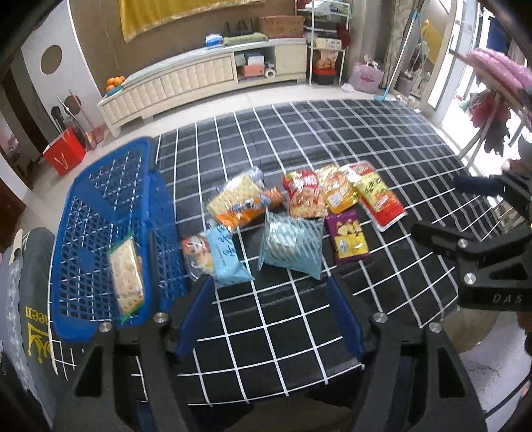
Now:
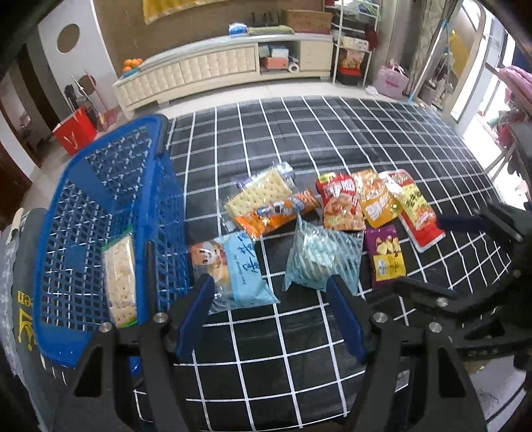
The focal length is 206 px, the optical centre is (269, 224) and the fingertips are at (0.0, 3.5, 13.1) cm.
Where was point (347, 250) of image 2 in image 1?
[307, 232]
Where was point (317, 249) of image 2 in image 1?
[281, 233]
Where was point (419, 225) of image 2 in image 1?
[379, 207]
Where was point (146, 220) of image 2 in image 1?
[144, 225]
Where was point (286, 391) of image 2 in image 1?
[269, 358]
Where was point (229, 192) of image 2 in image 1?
[210, 196]
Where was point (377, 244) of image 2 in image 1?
[338, 227]
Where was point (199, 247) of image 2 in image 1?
[188, 241]
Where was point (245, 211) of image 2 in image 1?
[223, 210]
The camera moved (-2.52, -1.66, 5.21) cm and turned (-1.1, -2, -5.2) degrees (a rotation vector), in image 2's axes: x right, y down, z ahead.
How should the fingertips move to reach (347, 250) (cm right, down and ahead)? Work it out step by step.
Same point in image 1: (307, 232)
Lens distortion: too large to triangulate
Estimated depth ~ 20.5 cm
Right of the camera ~ 8.2 cm
Down from the camera ~ 2.7 cm
From the fingertips = (right, down, depth) - fingertips = (8.2, 2.7, 20.5) - (0.0, 3.5, 13.1) = (8.2, -0.8, 7.4) cm
If I closed now, would that point be between the fingertips? no
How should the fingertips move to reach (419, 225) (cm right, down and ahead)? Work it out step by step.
Same point in image 1: (379, 207)
Lens distortion: too large to triangulate
Estimated depth ~ 23.4 cm
Right of the camera ~ 21.3 cm
Down from the camera ~ 0.1 cm
From the fingertips = (right, down, depth) - fingertips = (21.3, 0.1, 23.4) - (0.0, 3.5, 13.1) = (21.3, -3.4, 10.3) cm
If I closed now, would that point be between the fingertips? no
